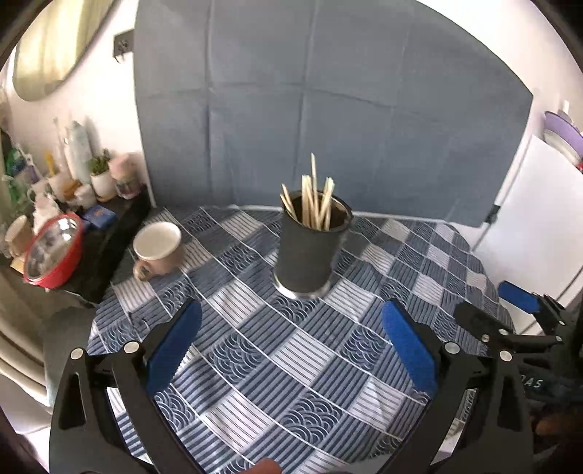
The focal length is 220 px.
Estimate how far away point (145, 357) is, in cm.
6.2
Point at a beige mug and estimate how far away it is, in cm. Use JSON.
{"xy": [163, 234], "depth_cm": 40.2}
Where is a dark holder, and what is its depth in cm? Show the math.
Location: (306, 252)
Edge pixels: (280, 236), (335, 254)
Apparent size = √((335 − 280)² + (254 − 236)²) = 58 px
Physical size ≈ 8.9 cm
Distance from the camera = focal length × physical size ÷ apparent size = 220 × 8.9 ÷ 58 = 33.8 cm
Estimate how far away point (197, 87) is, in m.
0.363
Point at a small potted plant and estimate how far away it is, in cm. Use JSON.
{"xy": [104, 185], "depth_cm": 41.3}
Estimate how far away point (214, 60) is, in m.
0.326
